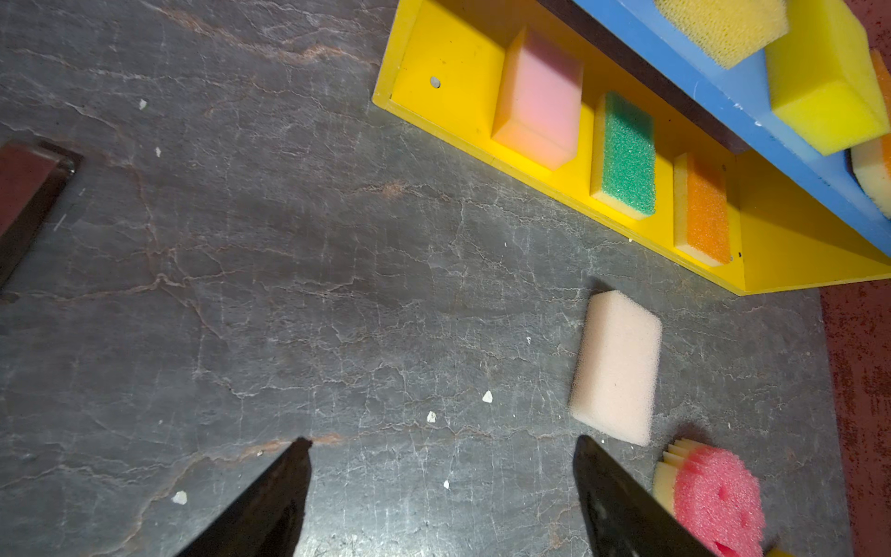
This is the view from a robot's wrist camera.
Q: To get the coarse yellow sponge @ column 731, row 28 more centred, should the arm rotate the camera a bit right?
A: yes
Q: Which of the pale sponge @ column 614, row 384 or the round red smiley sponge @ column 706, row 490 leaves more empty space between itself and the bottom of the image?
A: the pale sponge
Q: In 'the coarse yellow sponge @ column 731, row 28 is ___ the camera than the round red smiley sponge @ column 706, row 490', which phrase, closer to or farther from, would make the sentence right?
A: closer to
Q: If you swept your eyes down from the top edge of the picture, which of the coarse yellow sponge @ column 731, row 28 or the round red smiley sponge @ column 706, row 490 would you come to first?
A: the coarse yellow sponge
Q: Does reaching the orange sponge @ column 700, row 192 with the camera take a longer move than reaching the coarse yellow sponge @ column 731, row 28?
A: yes
